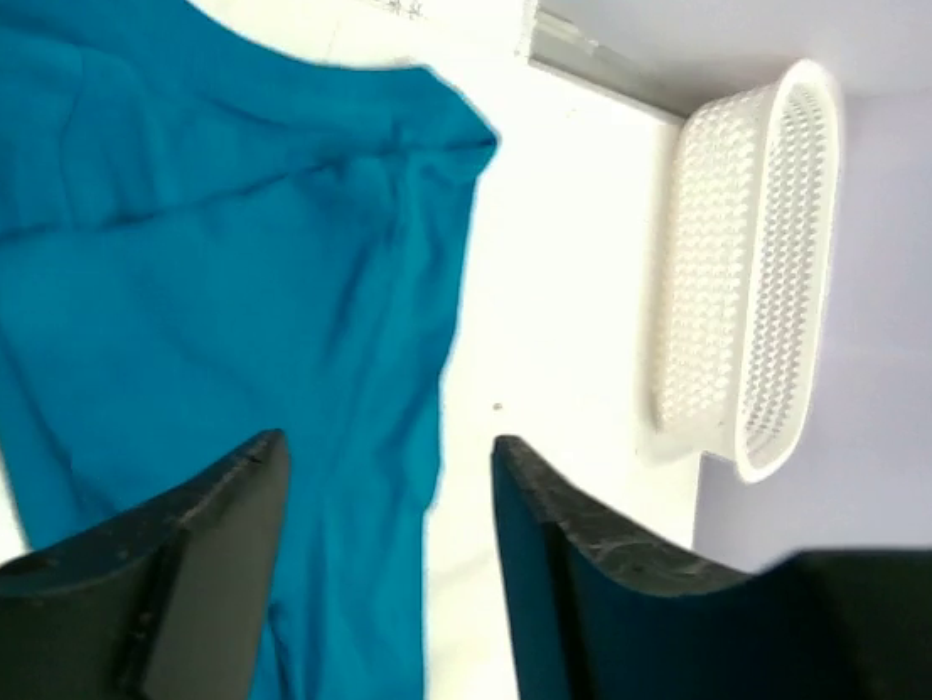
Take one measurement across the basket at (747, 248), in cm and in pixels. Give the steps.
Actual size ≈ 29.8 cm
Edges: (725, 457), (763, 88)
Apparent size = √((763 - 725)² + (457 - 88)²) = 371 px
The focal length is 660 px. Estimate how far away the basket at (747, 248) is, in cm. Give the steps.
Distance from the camera = focal length · actual size / apparent size = 660 · 29.8 / 371 = 53.0 cm
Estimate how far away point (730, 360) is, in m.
0.536
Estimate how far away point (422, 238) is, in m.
0.346
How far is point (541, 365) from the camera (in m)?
0.462
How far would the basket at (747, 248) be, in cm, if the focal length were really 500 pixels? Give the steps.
Distance from the camera = focal length · actual size / apparent size = 500 · 29.8 / 371 = 40.2 cm
